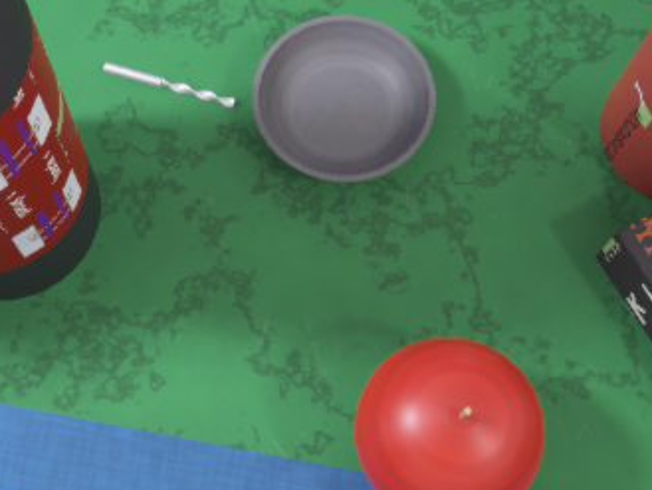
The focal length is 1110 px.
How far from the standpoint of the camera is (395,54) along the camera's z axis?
1.732 feet

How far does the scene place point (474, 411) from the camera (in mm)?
416

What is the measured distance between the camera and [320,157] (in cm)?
51.7

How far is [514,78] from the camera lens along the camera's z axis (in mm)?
540

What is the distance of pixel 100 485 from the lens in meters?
0.47
